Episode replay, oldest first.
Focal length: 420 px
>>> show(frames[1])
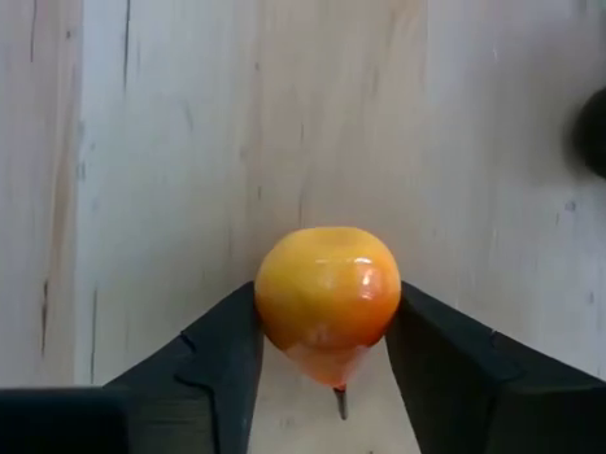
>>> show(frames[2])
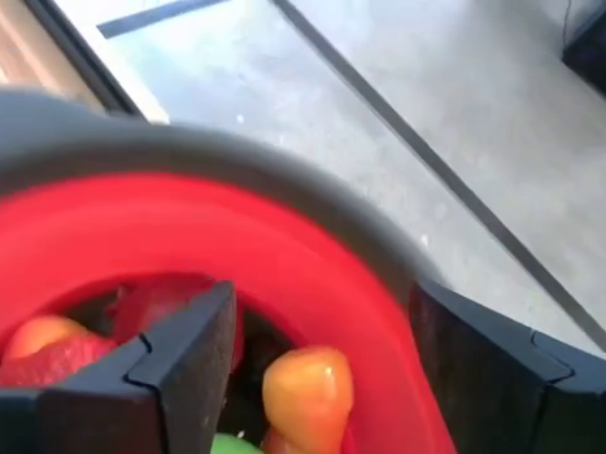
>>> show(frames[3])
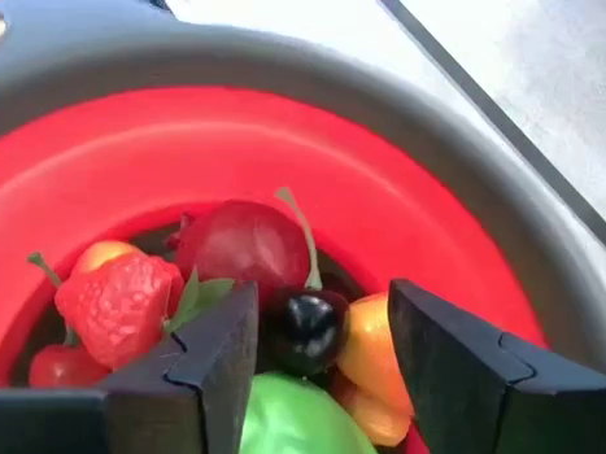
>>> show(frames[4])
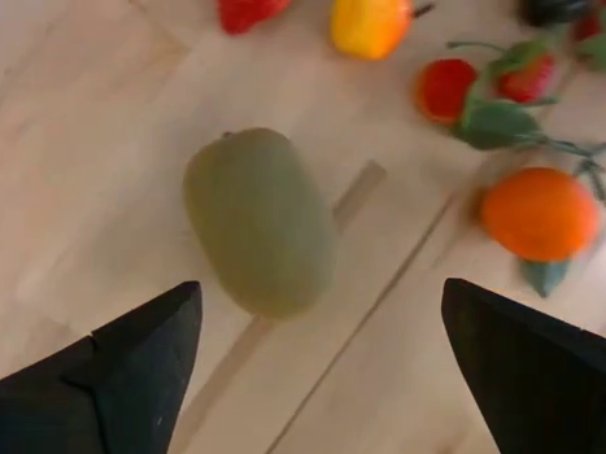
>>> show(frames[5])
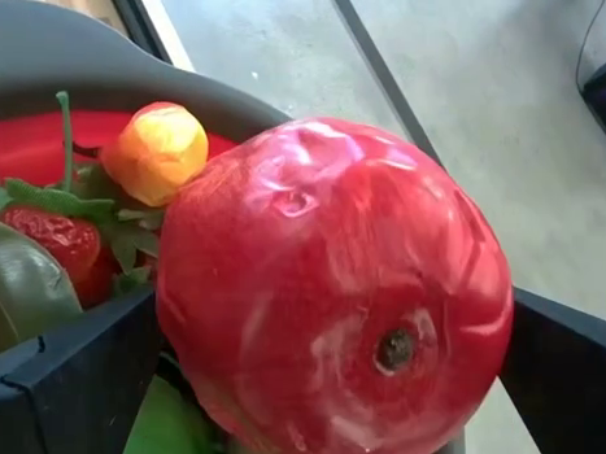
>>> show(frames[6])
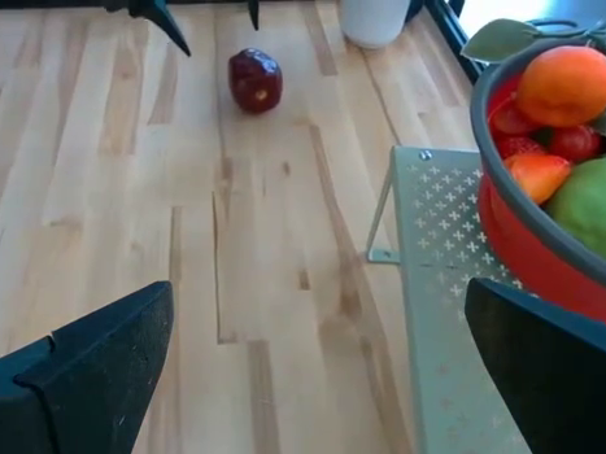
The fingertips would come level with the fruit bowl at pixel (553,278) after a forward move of 4 in.
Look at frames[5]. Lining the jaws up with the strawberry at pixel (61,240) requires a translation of 3 in to the left and 1 in up.
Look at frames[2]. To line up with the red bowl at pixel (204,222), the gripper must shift left.
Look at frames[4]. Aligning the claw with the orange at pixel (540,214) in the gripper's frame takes 4 in to the right and 0 in up.
